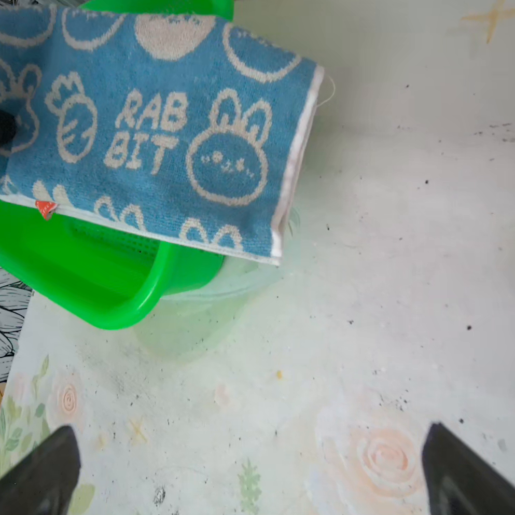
How far ahead of your fingertips is the blue towel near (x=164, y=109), counting only the way the gripper faces?
(A) 36 centimeters
(B) 8 centimeters
(C) 17 centimeters
(D) 4 centimeters
Answer: C
I need to center on the blue towel. Shift left or right?
(A) left
(B) right
Answer: A
Along the gripper's forward direction, how far do the fingertips have left to the green basket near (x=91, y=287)?
(A) 13 centimeters
(B) 41 centimeters
(C) 19 centimeters
(D) 28 centimeters
Answer: C
Which way to the green basket from the tool tip, left or right?
(A) right
(B) left
Answer: B
